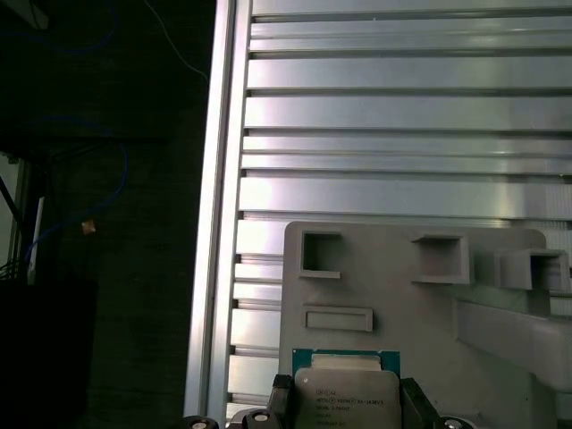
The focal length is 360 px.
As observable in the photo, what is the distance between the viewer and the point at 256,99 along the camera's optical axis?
340 mm

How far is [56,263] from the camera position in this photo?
1.347m

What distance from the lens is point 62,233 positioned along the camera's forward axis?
1359 mm

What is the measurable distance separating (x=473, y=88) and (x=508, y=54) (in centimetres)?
4.8

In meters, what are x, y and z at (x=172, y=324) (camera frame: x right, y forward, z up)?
(-0.420, 1.302, -0.388)

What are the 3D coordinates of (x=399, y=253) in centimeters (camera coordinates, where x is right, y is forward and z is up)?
(9.7, 30.5, -2.9)

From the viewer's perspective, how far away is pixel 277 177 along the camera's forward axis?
327 millimetres

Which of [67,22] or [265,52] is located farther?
[67,22]

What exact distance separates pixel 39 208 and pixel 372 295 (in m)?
1.487

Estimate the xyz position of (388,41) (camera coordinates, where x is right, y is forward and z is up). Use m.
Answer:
(0.097, 0.331, 0.168)

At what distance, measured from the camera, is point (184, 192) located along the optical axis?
53.29 inches

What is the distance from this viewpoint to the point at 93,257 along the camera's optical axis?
1.343 meters

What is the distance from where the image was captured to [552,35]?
1.063ft

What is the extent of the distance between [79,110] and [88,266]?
0.640 m

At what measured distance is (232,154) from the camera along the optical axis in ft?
1.086

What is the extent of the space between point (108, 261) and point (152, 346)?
36.0 centimetres

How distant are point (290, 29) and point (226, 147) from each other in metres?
0.132

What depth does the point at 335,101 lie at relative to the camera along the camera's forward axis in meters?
0.328

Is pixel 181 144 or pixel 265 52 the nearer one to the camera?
pixel 265 52

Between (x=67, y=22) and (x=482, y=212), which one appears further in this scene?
(x=67, y=22)

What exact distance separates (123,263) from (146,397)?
0.497 m
